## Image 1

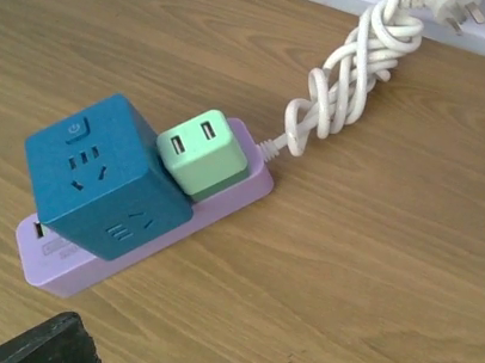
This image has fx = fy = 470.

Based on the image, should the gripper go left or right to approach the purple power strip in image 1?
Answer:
left
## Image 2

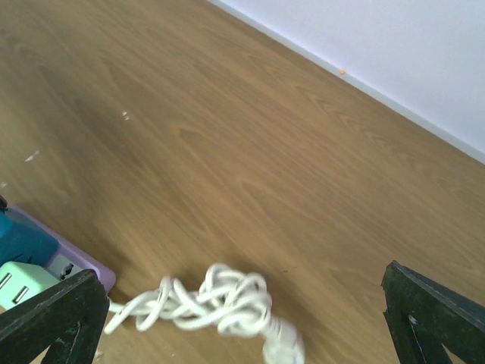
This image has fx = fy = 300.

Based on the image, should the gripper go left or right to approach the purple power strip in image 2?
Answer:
left
